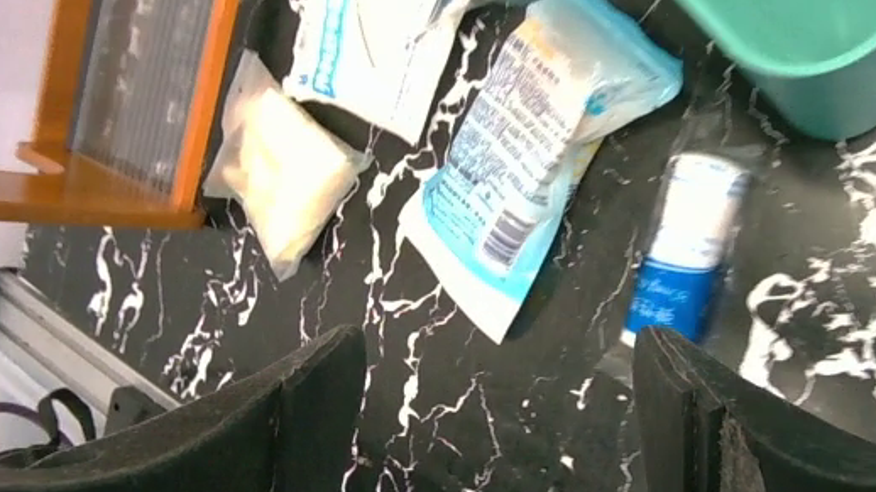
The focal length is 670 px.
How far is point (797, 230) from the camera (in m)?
0.269
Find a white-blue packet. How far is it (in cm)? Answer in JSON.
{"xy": [579, 71], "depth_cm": 27.3}
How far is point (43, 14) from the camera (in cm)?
48.6
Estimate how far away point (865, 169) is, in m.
0.257
